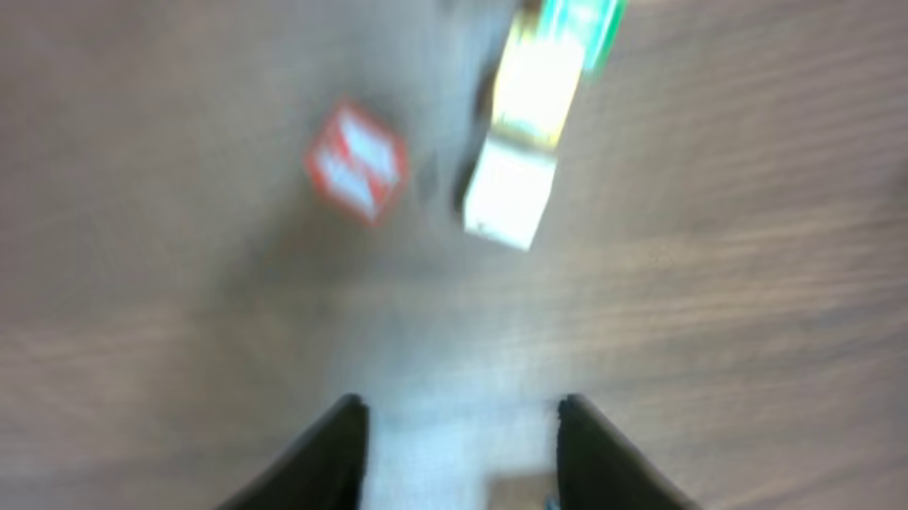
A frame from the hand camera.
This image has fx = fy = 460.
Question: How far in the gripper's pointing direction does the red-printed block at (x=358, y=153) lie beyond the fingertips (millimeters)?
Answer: 97

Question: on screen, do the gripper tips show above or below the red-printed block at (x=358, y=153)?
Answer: below

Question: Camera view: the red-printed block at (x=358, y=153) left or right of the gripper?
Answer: left

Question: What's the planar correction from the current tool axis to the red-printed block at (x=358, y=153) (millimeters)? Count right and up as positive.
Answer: -35, 32

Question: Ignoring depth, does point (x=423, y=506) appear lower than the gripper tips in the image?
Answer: yes

